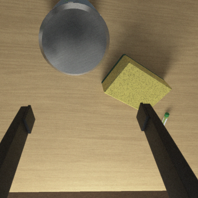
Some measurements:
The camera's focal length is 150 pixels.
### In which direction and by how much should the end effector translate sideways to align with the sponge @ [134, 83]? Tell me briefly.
About 0.091 meters to the right, I think.

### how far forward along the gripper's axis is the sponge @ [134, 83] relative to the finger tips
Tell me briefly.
The sponge @ [134, 83]: 0.143 meters.

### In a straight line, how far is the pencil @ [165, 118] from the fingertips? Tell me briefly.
About 0.327 meters.

